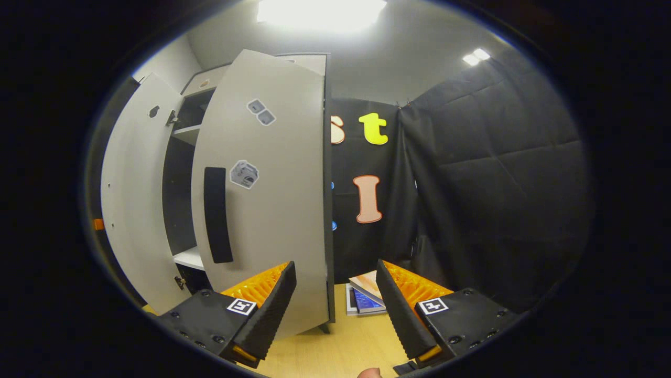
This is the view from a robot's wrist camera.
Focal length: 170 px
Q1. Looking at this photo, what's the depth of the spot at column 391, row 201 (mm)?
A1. 1029 mm

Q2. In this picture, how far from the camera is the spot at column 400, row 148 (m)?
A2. 1.08 m

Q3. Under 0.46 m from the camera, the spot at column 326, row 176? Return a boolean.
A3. true

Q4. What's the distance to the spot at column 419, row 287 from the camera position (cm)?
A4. 8 cm

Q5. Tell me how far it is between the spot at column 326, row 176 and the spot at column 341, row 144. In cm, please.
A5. 74 cm

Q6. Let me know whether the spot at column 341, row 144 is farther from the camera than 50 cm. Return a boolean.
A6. true

